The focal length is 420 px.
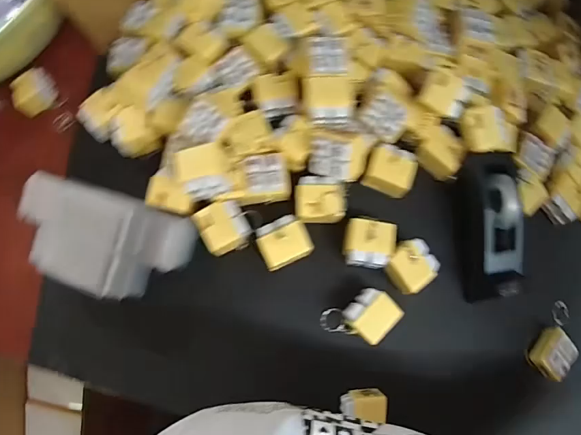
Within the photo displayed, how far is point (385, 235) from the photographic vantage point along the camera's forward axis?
0.417 m

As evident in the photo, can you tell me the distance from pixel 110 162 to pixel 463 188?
1.727ft

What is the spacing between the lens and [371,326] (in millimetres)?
396

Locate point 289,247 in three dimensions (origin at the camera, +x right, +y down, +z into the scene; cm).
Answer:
(0.0, 2.9, 41.5)

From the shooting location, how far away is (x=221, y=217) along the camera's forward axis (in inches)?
16.35

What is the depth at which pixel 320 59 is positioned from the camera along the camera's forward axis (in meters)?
0.406

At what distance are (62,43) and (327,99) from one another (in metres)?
0.424

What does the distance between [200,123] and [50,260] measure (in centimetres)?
22.3

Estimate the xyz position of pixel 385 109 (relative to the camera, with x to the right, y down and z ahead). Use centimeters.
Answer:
(9.9, -10.6, 40.7)

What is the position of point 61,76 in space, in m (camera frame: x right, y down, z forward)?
(-0.317, -0.211, 0.518)

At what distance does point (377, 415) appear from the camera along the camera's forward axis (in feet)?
1.230

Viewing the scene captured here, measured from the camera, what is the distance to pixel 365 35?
1.518 feet

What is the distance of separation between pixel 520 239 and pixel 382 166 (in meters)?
0.174

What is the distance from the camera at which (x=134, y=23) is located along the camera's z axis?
0.479 m

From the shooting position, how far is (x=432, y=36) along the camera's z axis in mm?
458

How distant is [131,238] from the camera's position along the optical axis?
40.4cm
